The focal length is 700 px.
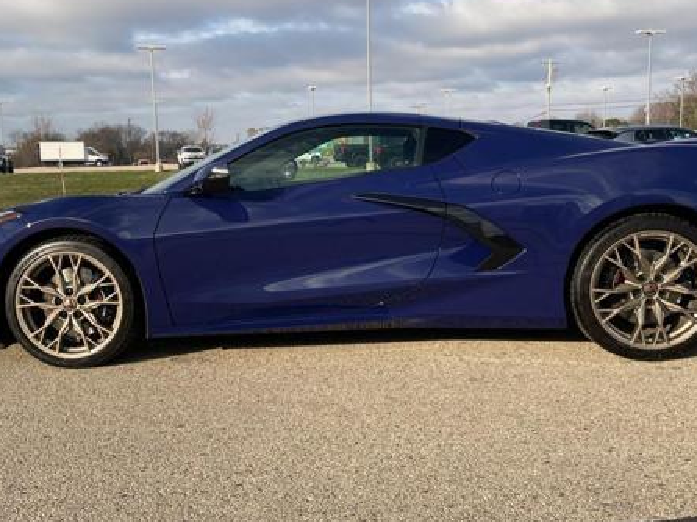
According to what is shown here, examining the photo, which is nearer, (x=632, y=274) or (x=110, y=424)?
(x=110, y=424)

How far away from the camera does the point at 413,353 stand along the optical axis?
13.0 feet

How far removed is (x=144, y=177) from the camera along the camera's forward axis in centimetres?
3080

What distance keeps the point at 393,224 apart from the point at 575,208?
987mm

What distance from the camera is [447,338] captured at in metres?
4.24

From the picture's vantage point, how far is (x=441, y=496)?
244 cm

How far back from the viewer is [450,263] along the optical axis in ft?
12.3

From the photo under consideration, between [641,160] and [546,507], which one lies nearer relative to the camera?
[546,507]

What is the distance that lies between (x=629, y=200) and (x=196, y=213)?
7.65 feet

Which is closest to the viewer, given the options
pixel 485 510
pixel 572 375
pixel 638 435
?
pixel 485 510

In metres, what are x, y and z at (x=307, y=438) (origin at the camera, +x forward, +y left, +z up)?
(2.93, 0.17, -0.74)

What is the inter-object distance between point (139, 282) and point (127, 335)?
0.31 m

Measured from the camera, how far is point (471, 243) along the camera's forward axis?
3.75 metres

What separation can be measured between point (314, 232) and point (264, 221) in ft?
0.89

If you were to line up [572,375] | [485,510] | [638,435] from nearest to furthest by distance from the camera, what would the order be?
[485,510]
[638,435]
[572,375]

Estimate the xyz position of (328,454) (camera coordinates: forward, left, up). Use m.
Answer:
(2.78, 0.08, -0.77)

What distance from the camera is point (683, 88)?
75.8 m

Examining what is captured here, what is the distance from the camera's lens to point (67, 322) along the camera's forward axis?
3799 millimetres

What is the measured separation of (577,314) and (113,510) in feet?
8.42

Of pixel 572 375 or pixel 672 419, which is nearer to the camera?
pixel 672 419

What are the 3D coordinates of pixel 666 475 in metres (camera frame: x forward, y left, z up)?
(2.56, -1.15, -0.78)

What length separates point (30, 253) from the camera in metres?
3.76

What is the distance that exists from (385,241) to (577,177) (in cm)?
110
